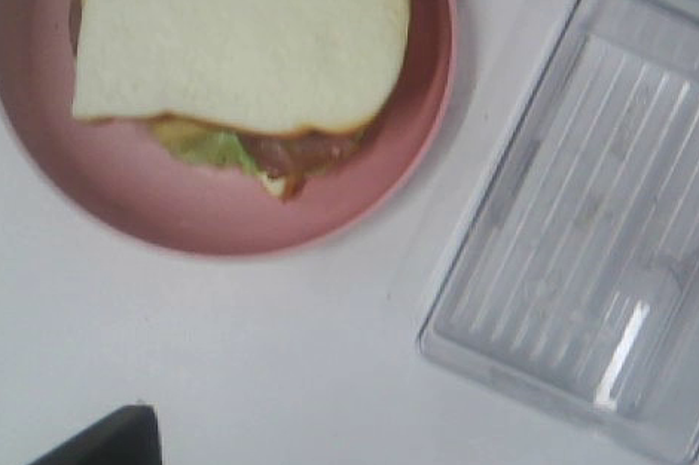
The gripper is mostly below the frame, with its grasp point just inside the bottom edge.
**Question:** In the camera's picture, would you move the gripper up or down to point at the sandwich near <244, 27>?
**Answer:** up

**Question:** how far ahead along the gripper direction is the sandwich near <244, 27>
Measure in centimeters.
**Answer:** 21.6

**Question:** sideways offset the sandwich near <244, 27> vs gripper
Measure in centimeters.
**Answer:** left by 7.6

